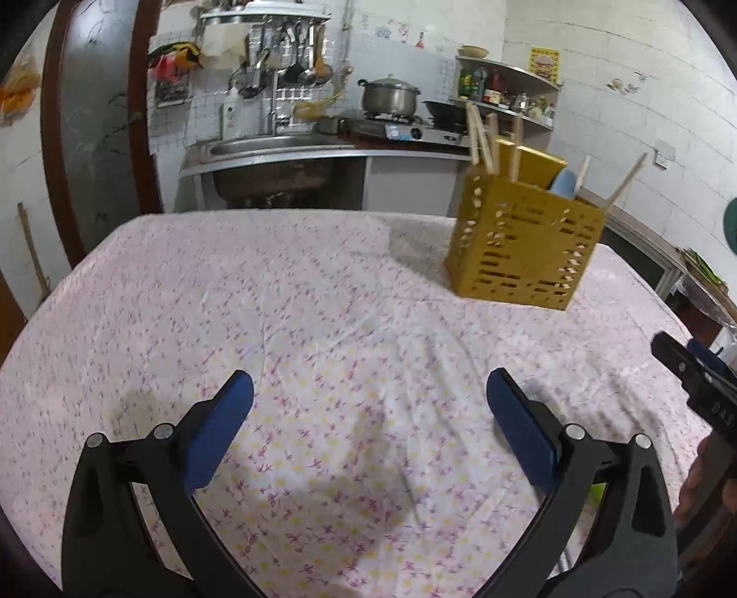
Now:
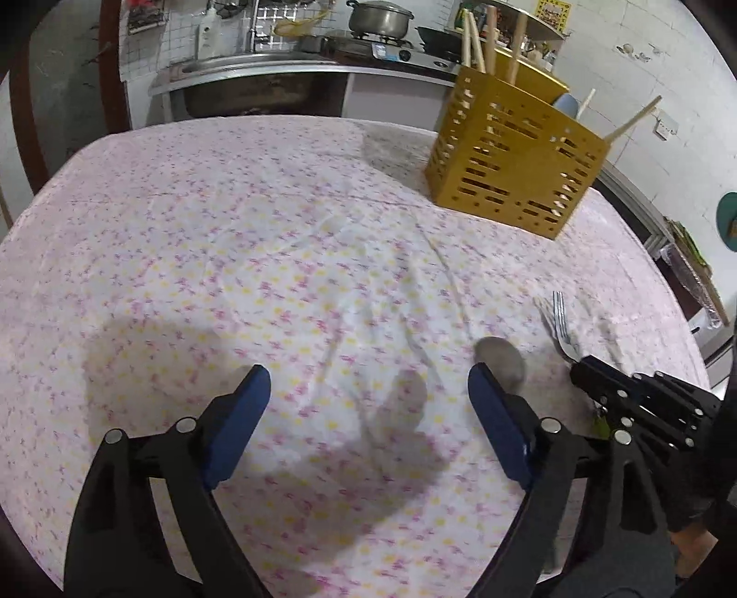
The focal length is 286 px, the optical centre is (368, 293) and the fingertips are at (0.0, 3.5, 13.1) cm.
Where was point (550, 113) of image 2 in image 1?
[549, 199]
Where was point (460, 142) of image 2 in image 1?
[474, 239]
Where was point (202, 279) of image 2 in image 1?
[263, 371]
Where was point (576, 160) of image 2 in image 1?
[577, 235]
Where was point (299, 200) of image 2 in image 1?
[339, 301]
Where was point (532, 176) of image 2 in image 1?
[539, 259]
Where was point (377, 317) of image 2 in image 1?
[413, 400]
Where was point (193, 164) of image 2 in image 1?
[239, 262]
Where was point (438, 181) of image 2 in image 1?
[458, 275]
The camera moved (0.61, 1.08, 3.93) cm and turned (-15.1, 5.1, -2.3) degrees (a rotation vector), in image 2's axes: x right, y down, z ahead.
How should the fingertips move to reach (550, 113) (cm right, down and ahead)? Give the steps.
In image 1: (549, 199)
Lens distortion: too large to triangulate
Depth by eye ≈ 16.2 cm
Right of the camera ≈ 14.9 cm
Down from the camera ≈ -14.7 cm
From the fingertips = (right, down, depth) - fingertips = (14.9, -14.7, 16.2) - (0.0, 3.5, 13.1) = (14.9, -18.2, 3.1) cm
Would closing now pinch that exact spot? no
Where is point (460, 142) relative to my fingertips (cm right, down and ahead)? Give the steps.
In image 1: (474, 239)
Lens distortion: too large to triangulate
Depth by eye ≈ 19.9 cm
Right of the camera ≈ 7.5 cm
Down from the camera ≈ -12.2 cm
From the fingertips = (right, down, depth) - fingertips = (7.5, -12.2, 19.9) - (0.0, 3.5, 13.1) = (7.5, -15.7, 6.8) cm
Would closing now pinch that exact spot? no
